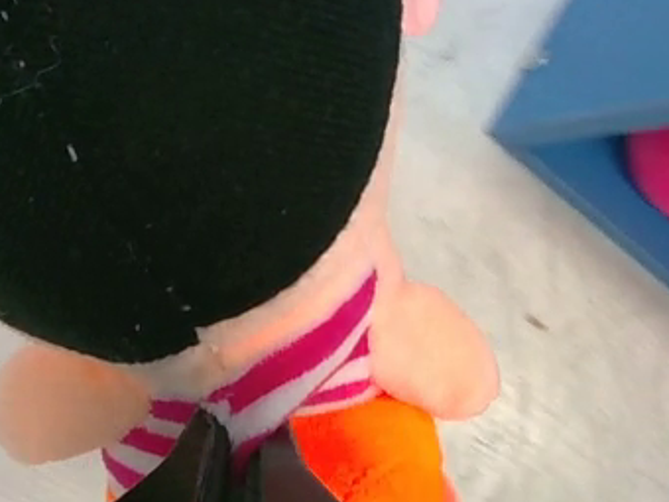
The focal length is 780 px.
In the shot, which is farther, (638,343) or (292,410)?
(638,343)

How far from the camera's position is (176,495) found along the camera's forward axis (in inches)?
3.61

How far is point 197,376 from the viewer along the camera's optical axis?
0.403 ft

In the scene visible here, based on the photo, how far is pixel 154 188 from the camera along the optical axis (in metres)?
0.098

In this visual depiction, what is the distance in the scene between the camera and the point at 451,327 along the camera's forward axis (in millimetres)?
153

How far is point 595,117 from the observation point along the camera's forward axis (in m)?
0.283

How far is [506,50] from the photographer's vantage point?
342 mm

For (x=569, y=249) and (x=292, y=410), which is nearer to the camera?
(x=292, y=410)

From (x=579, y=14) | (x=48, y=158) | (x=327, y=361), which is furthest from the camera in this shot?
(x=579, y=14)

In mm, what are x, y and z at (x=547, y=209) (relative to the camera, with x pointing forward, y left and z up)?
(354, -94, 17)

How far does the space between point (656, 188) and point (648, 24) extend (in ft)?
0.230

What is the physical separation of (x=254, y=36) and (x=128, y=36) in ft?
0.050

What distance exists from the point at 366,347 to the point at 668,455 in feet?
1.005

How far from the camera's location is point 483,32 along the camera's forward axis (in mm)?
337

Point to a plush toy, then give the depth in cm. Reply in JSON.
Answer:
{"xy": [95, 83], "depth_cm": 9.4}

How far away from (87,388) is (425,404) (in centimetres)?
6.4

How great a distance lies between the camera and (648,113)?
0.860 ft

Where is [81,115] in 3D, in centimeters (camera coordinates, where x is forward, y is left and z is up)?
(9.5, 3.1, 1.7)
